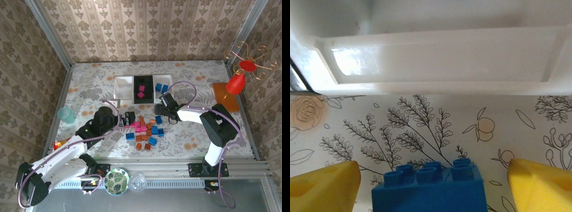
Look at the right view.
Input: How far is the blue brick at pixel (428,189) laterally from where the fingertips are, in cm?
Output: It comes to 0.3 cm left.
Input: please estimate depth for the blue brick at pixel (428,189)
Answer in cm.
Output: Maybe 7.4 cm.
